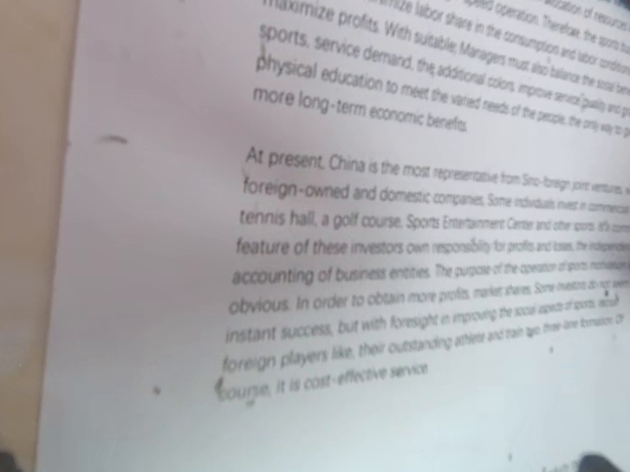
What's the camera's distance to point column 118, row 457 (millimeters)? 112 mm.
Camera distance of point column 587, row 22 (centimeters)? 15.8 cm.
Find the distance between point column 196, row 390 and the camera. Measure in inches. 4.7 in.
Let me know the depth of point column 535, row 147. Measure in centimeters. 15.7 cm.
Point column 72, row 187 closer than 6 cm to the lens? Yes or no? No.
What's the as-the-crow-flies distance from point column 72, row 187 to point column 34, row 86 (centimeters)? 1.7 cm.
